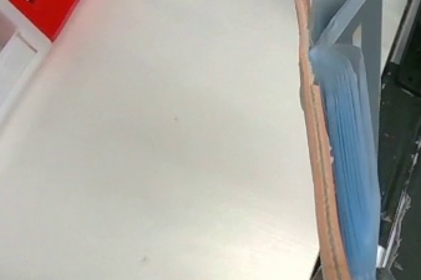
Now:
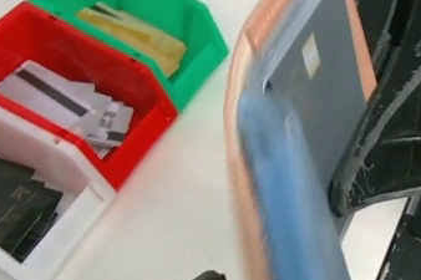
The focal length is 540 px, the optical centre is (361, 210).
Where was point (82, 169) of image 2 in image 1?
[4, 13]
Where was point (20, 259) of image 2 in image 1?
out of view
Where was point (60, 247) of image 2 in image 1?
out of view
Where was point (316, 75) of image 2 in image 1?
out of view
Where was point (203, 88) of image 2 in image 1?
out of view
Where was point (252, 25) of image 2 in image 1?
out of view
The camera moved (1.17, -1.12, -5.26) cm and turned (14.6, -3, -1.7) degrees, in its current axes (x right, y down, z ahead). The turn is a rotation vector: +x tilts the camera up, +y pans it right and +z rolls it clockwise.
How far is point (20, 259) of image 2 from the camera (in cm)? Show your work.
Match in image 1: out of view, so can't triangulate
Depth ≈ 48.1 cm
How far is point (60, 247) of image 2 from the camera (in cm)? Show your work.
Match in image 1: out of view, so can't triangulate
Depth ≈ 48.5 cm
